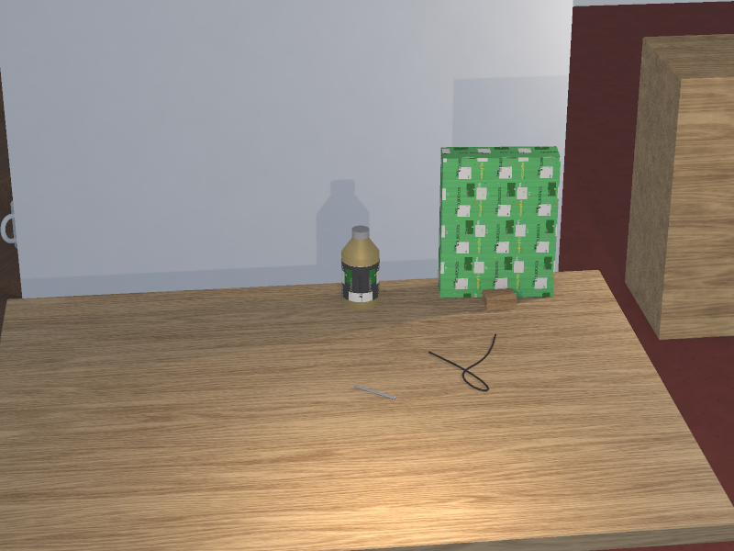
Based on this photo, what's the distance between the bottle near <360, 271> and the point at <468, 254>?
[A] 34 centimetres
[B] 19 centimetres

B

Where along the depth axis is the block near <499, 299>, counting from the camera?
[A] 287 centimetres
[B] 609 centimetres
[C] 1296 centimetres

A

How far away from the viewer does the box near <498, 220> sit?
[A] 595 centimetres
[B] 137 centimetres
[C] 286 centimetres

C

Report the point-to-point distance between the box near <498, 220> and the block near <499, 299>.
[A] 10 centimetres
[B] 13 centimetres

B

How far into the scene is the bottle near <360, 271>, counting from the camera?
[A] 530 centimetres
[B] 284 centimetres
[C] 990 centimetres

B

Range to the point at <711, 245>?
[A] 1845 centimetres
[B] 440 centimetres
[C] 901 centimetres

B

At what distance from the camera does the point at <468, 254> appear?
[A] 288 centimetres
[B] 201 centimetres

A

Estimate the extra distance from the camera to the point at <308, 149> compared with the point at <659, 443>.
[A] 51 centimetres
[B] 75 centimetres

B

